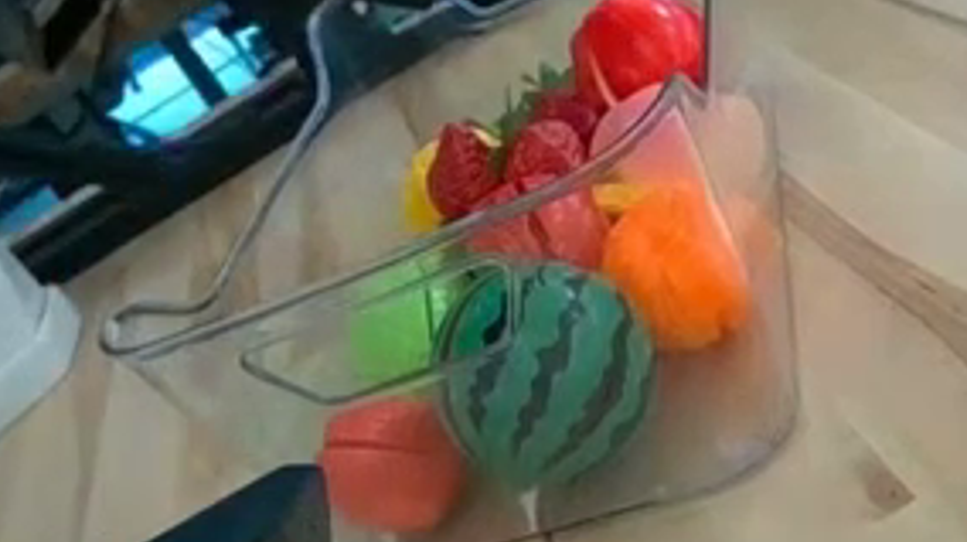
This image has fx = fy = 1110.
Question: How wide is the striped watermelon @ (546,400) from the gripper's point of view?
Answer: 5.4 centimetres.

Question: Compute the depth of the striped watermelon @ (546,400) in camera coordinates.
Answer: 28.8 centimetres.

